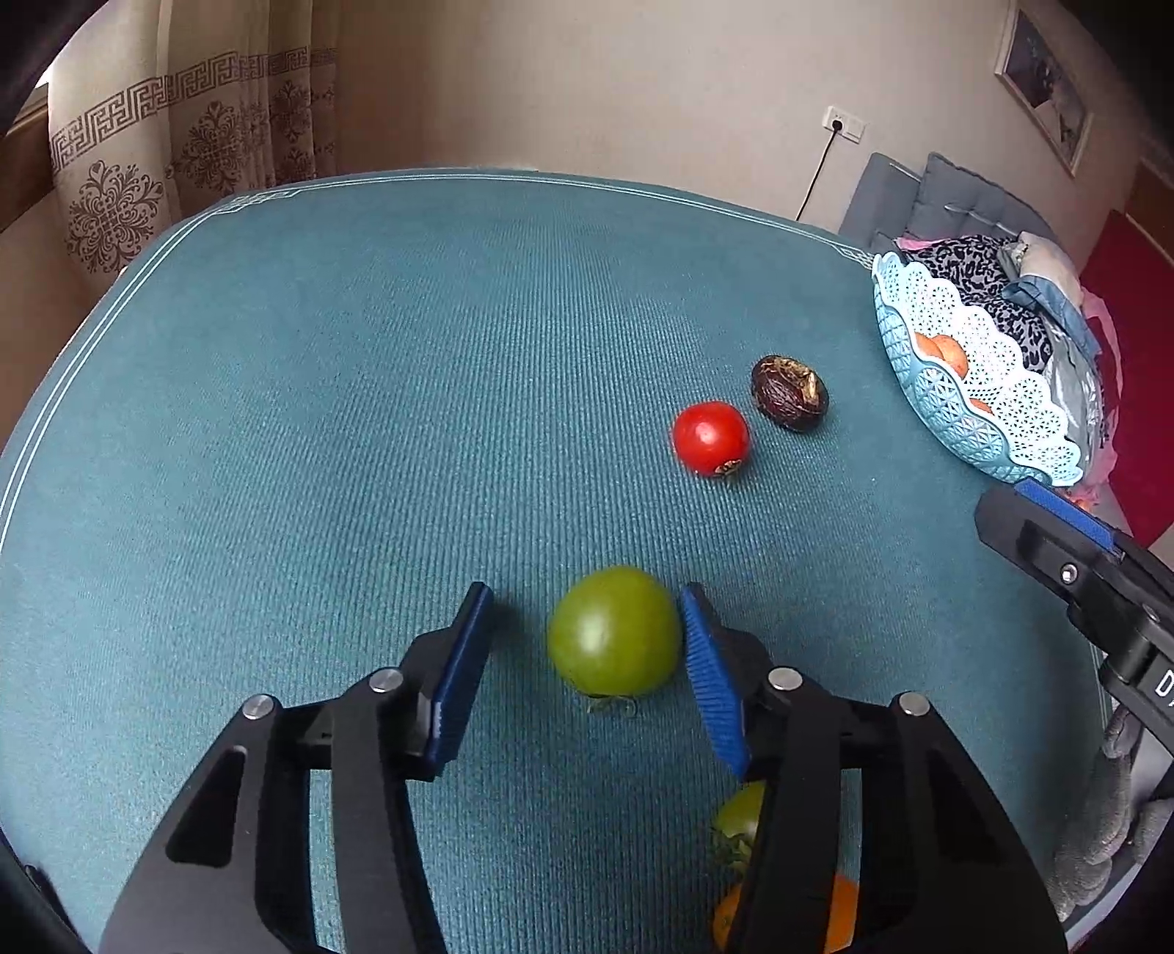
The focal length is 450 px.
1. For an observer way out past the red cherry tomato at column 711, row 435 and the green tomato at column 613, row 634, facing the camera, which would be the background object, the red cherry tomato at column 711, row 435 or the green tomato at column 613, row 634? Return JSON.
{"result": "the green tomato"}
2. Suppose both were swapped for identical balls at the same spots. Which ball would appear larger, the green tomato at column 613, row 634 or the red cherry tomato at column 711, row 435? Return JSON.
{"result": "the green tomato"}
